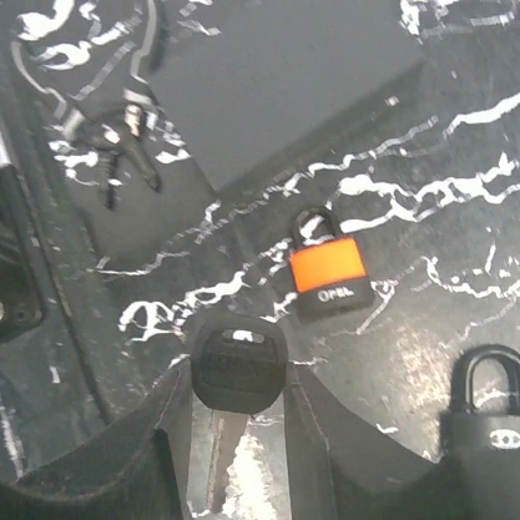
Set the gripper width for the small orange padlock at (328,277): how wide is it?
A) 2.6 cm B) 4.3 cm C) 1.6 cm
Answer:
B)
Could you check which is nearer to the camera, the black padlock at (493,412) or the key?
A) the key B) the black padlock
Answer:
A)
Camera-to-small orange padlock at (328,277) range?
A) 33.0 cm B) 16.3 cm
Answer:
A)
